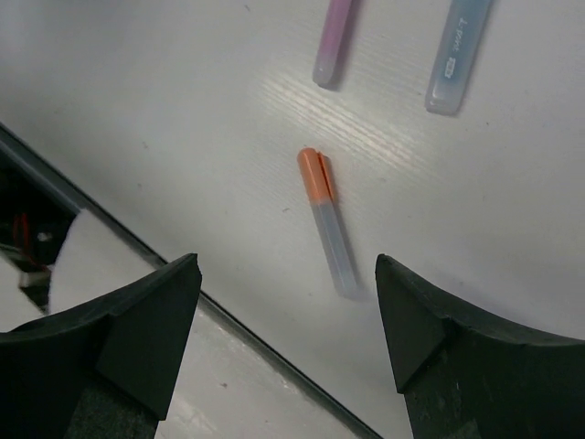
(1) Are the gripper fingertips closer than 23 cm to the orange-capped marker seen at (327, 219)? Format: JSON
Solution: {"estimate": true}
